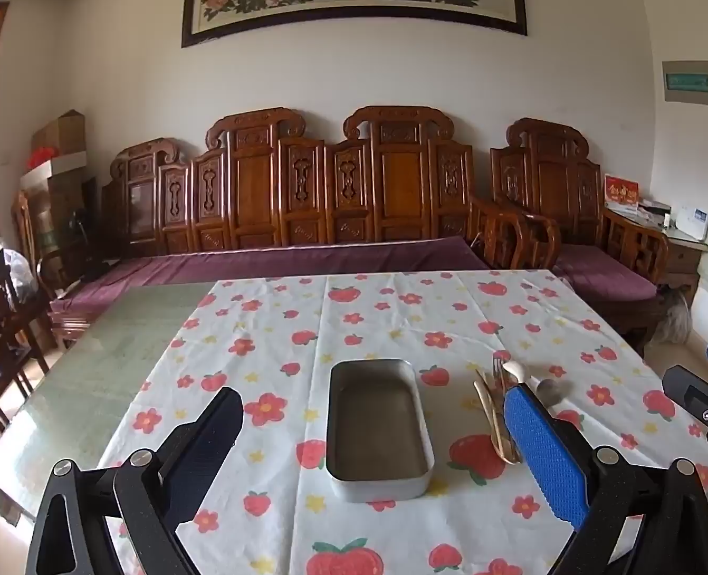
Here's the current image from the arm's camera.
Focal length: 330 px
(1) does the camera sit more than 2200 millimetres from the carved wooden sofa at [321, 202]
(A) Yes (B) No
Solution: B
(2) In this image, which is closer: the empty metal box at [379, 431] or the strawberry tablecloth at [400, 307]?
(A) the empty metal box (B) the strawberry tablecloth
Solution: A
(3) How big is the depth gap between point [478, 357] and point [344, 465]?
(A) 46 millimetres (B) 92 millimetres (C) 182 millimetres (D) 23 millimetres
Solution: C
